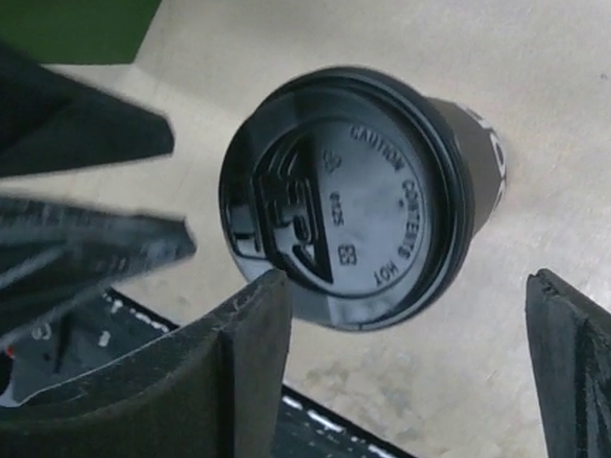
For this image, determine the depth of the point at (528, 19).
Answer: 26.1 cm
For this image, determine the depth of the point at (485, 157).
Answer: 23.5 cm
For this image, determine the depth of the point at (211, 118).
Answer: 37.2 cm
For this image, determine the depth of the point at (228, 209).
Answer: 21.9 cm
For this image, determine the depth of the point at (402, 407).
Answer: 34.1 cm
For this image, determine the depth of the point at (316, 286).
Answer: 21.0 cm
